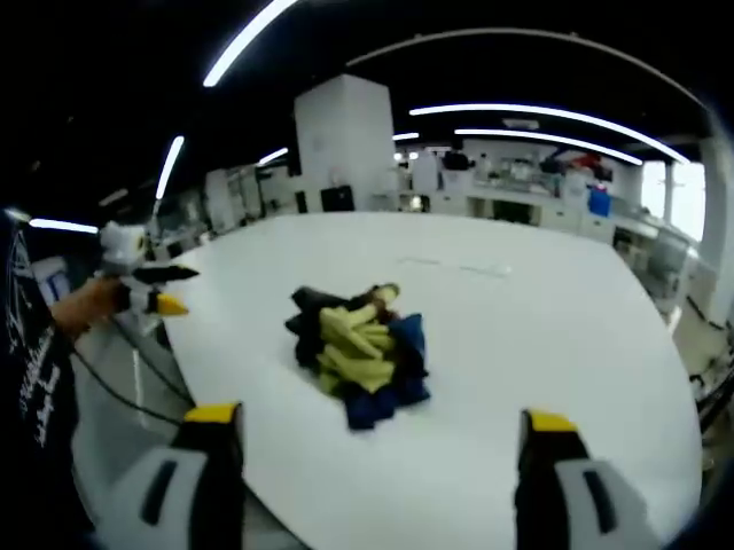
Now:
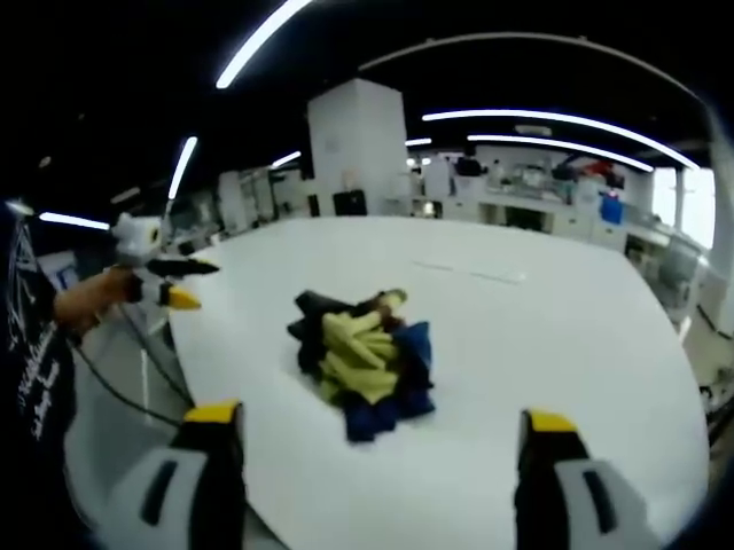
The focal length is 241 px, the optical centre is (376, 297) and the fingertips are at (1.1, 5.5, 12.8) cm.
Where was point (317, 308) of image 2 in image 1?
[313, 303]
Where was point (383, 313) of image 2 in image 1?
[378, 306]
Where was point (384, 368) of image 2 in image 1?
[381, 358]
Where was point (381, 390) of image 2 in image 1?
[379, 379]
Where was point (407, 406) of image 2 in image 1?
[404, 394]
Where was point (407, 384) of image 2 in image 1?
[404, 373]
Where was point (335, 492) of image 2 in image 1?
[339, 480]
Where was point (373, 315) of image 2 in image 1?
[369, 308]
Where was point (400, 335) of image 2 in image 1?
[396, 327]
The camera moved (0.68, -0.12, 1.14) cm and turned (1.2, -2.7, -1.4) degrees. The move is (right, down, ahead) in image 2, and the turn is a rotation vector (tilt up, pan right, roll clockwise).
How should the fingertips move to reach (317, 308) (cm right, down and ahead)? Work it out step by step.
Match in image 1: (313, 303)
Lens distortion: small
With the camera's turn undone = (313, 303) rotated by (-1.2, 2.7, 1.4) degrees = (325, 307)
Disparity in x = 325 - 317 = 8 px, too small to triangulate
Depth: about 28.1 cm
Right of the camera = (x - centre x) * depth / focal length = (317 - 376) * 28.1 / 241 = -6.9 cm
Down from the camera = (y - centre y) * depth / focal length = (308 - 297) * 28.1 / 241 = 1.3 cm
From the fingertips = (right, down, depth) - fingertips = (-6.9, 1.3, 28.1) - (1.1, 5.5, 12.8) = (-8.0, -4.2, 15.3) cm
If I closed now, would that point be between the fingertips? no
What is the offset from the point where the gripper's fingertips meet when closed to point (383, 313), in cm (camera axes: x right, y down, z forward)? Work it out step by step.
Match in image 1: (378, 306)
Lens distortion: small
With the camera's turn undone = (378, 306) rotated by (-1.2, 2.7, 1.4) degrees = (389, 311)
Disparity in x = 389 - 383 = 6 px, too small to triangulate
Depth: about 25.5 cm
Right of the camera = (x - centre x) * depth / focal length = (383 - 376) * 25.5 / 241 = 0.7 cm
Down from the camera = (y - centre y) * depth / focal length = (313 - 297) * 25.5 / 241 = 1.7 cm
From the fingertips = (right, down, depth) - fingertips = (0.7, 1.7, 25.5) - (1.1, 5.5, 12.8) = (-0.4, -3.8, 12.7) cm
If I closed now, would that point be between the fingertips? no
